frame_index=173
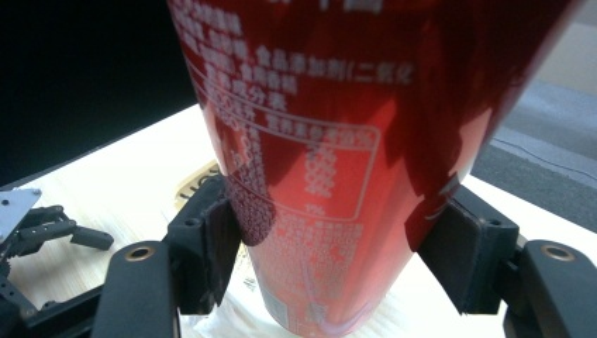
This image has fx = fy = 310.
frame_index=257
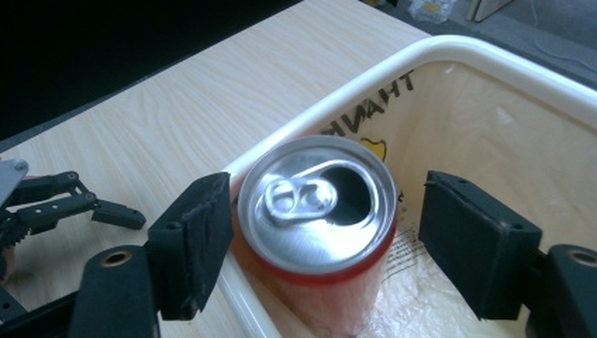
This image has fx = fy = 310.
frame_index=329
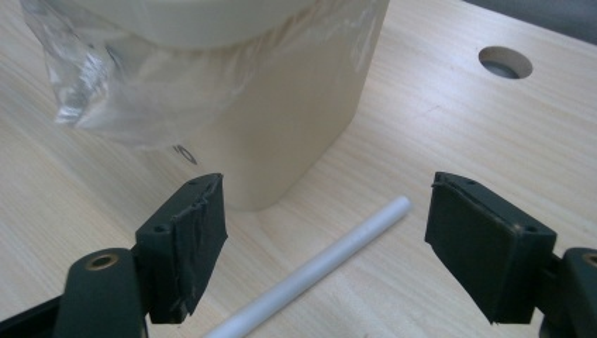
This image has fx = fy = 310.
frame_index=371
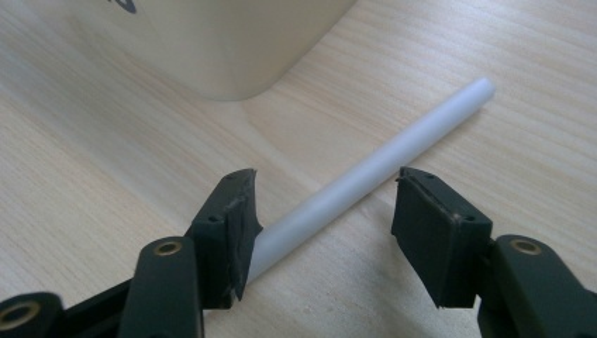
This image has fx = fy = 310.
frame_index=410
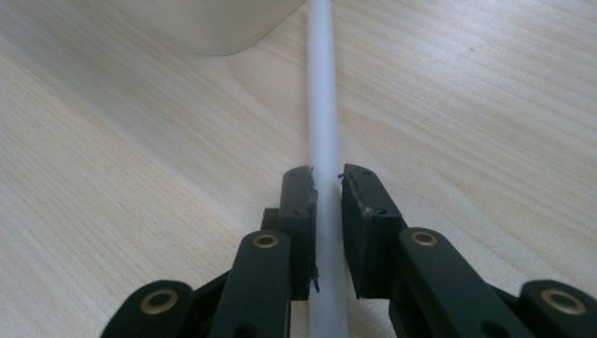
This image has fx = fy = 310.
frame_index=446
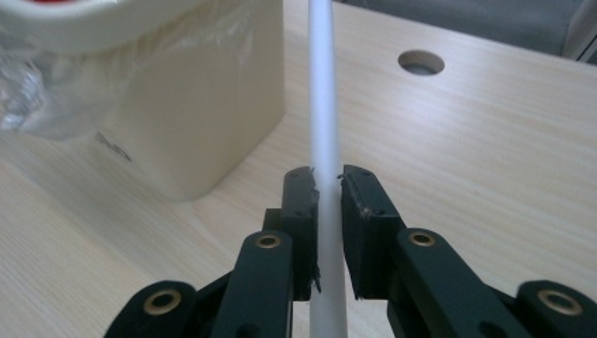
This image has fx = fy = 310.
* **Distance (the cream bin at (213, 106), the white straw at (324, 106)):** 0.105 meters
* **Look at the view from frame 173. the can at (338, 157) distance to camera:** 0.048 meters
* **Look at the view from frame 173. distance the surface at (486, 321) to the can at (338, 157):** 0.340 meters
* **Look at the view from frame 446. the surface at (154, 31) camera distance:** 0.135 meters
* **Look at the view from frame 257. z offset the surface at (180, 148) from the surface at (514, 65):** 0.190 meters
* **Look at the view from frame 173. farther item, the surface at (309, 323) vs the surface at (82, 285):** the surface at (82, 285)
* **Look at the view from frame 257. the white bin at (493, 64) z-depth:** 0.143 meters
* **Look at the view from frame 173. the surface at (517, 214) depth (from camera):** 0.387 meters
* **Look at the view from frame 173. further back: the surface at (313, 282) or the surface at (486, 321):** the surface at (486, 321)
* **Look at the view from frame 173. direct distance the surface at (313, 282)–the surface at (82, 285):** 0.365 meters
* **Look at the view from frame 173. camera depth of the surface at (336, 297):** 0.083 meters
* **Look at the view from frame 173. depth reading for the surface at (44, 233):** 0.312 meters
